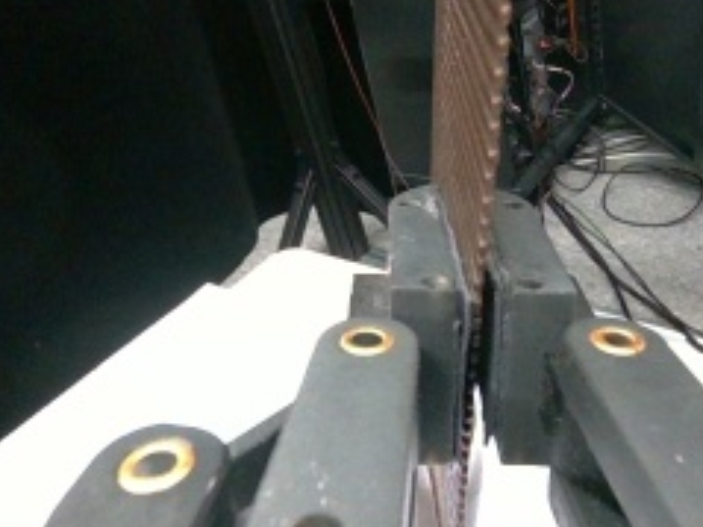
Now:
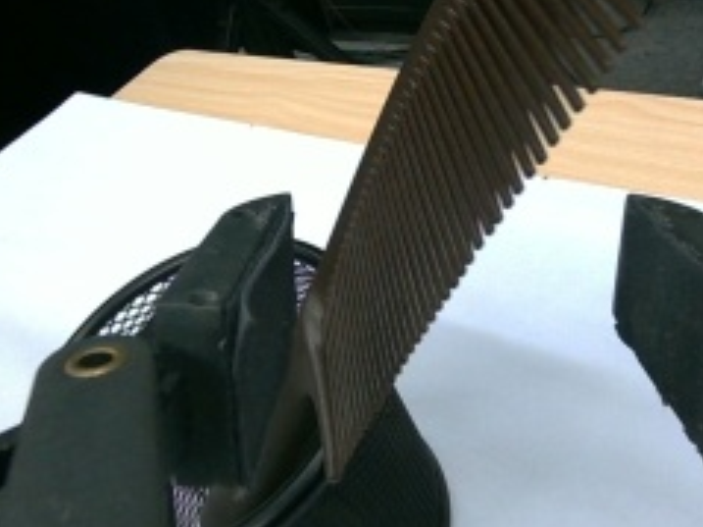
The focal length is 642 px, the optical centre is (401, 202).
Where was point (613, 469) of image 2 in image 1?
out of view
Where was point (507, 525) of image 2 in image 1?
out of view
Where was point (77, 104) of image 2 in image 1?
[204, 294]
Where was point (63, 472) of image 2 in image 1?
on the gripper
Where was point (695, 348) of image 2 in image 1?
on the gripper
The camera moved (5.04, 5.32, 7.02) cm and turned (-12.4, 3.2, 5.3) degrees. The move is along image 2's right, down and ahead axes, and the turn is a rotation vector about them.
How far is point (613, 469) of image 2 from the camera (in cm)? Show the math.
Same point in image 1: out of view, so can't triangulate
Depth ≈ 20.5 cm
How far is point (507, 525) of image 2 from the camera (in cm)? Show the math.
Same point in image 1: out of view, so can't triangulate
Depth ≈ 20.1 cm
